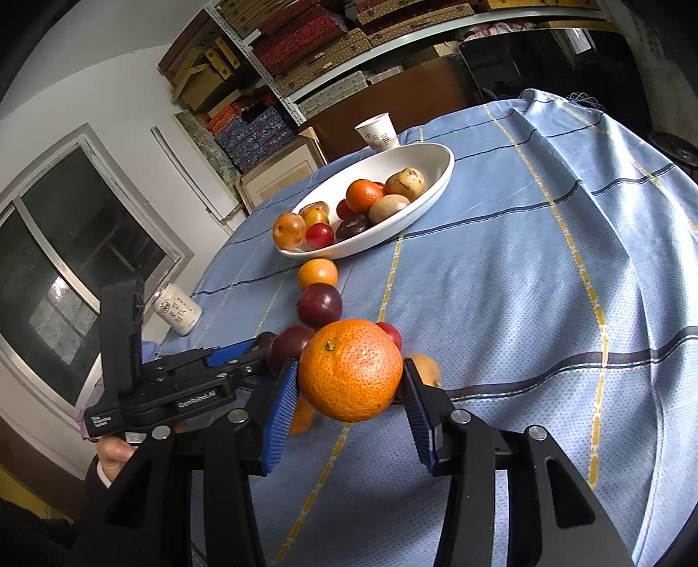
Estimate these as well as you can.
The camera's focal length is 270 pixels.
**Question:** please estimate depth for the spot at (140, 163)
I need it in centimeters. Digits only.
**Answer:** 104.1

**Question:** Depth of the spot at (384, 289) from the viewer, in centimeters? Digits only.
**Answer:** 23.0

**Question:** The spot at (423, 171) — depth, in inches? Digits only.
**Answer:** 13.1

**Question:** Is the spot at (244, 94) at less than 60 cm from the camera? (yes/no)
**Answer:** no

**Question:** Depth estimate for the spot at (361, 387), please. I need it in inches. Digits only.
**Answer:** 3.9

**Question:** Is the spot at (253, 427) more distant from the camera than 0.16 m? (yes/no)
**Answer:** no

